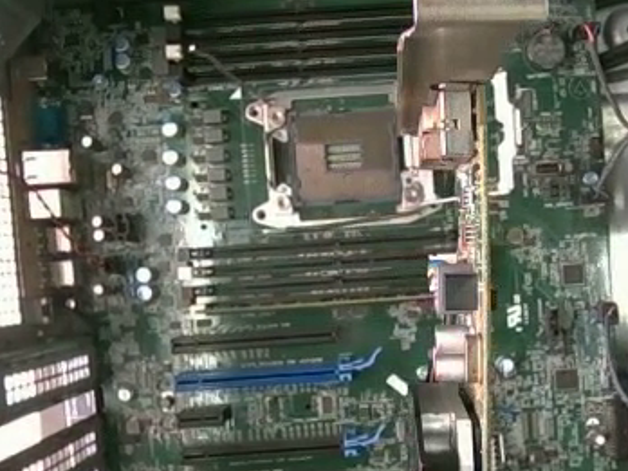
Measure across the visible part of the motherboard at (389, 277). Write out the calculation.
True size ~ 29.5 cm
Edges: (62, 306), (607, 259)
Size in pixels = sqrt((607 - 62)**2 + (306 - 259)**2) = 547 px
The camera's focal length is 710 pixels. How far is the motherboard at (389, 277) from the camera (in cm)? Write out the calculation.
Depth = focal length * true size / size in pixels = 710 * 29.5 / 547 = 38.3 cm
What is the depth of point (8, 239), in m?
0.341
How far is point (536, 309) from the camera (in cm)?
39.4
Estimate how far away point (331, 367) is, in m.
0.387
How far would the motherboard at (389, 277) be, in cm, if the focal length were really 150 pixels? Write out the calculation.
Depth = focal length * true size / size in pixels = 150 * 29.5 / 547 = 8.1 cm
